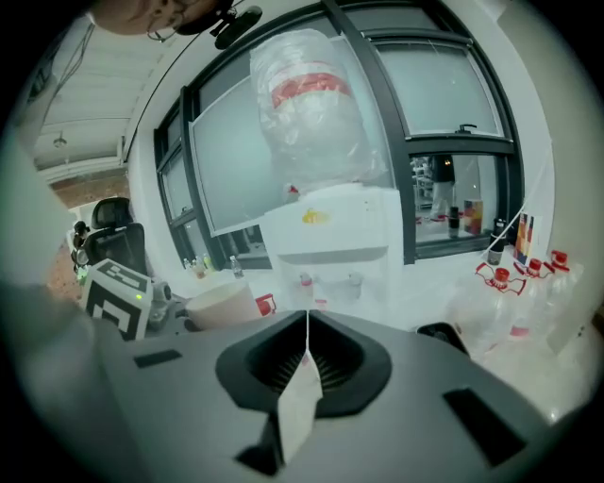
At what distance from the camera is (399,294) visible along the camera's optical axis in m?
0.262

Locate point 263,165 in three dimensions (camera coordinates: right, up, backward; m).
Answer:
(-0.300, 0.550, -0.936)

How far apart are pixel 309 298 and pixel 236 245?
1.253 meters

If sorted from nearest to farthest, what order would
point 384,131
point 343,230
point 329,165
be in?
point 343,230, point 329,165, point 384,131

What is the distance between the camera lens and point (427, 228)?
38.54 inches

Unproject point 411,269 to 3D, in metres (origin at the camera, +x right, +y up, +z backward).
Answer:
(0.604, -0.157, -0.695)

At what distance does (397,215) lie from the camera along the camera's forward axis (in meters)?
0.215

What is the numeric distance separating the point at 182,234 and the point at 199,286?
3.452 feet

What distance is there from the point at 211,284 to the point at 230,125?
4.462 feet

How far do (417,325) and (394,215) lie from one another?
489mm

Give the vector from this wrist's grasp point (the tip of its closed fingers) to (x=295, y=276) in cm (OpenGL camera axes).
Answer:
(-1.8, -4.0, -26.5)

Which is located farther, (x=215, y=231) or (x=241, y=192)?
(x=215, y=231)

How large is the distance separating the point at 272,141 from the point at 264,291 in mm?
804

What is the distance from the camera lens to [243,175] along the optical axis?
101.2 centimetres

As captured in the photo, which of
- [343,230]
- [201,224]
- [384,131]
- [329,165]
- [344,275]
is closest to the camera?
[343,230]

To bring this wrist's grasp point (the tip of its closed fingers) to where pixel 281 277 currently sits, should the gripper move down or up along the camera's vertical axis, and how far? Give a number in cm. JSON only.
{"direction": "down", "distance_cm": 3.9}

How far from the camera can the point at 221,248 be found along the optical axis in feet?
4.606

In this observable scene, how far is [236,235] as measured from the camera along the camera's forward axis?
134.4 centimetres

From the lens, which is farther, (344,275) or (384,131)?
(384,131)

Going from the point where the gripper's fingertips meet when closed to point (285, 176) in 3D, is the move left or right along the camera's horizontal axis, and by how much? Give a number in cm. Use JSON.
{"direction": "left", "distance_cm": 4.4}

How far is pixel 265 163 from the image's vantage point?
926 mm

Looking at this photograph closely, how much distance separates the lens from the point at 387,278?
0.264 metres

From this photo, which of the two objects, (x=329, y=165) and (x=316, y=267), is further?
(x=316, y=267)

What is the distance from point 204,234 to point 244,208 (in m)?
0.571

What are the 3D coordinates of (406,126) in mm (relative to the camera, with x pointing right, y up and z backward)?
(526, 601, -531)

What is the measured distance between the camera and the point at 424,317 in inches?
16.69

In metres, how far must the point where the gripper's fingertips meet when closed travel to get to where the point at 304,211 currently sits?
0.198
